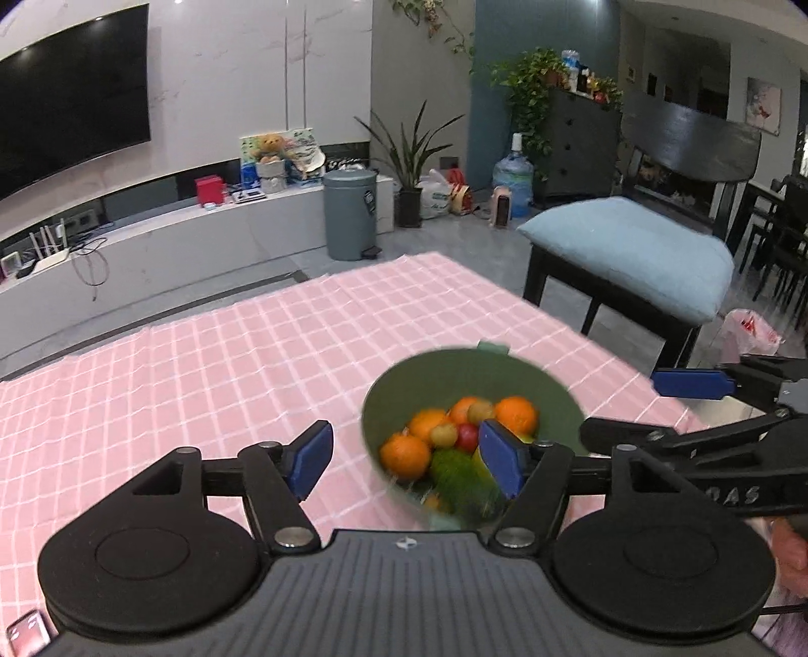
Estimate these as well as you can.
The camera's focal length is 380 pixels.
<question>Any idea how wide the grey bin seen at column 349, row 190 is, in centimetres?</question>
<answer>Around 24 cm across.</answer>
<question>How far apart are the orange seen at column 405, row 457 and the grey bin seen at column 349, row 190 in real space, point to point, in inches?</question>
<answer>That's roughly 58 in.</answer>
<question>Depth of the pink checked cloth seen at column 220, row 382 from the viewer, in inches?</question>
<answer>It's about 17 in away.</answer>
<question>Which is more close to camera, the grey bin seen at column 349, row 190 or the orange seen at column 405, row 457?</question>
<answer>The orange.</answer>
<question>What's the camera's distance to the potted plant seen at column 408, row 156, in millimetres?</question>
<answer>Somewhere near 1952 mm.</answer>
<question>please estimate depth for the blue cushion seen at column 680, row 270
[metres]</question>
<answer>It's about 0.54 m away.</answer>
